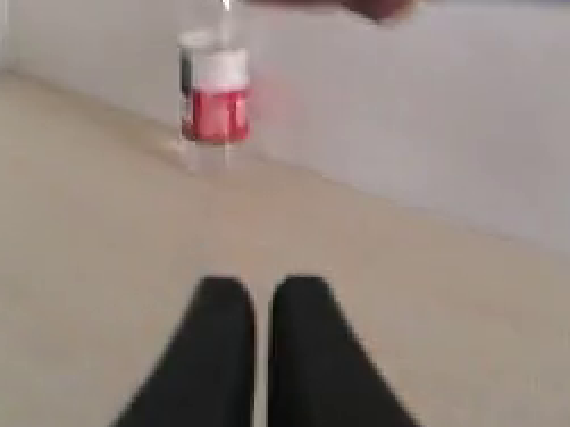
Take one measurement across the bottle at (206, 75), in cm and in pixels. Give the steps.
True size ≈ 6.1 cm
Endpoints: (181, 76), (249, 74)
Apparent size = √((249 − 181)² + (76 − 74)²) = 68 px
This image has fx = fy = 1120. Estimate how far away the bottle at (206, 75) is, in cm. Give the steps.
Distance from the camera = focal length × true size / apparent size = 1120 × 6.1 / 68 = 100.5 cm
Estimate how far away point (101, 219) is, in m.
0.955
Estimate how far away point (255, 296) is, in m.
0.110
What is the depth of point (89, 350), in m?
0.764
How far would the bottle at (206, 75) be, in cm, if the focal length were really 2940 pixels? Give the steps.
Distance from the camera = focal length × true size / apparent size = 2940 × 6.1 / 68 = 263.7 cm
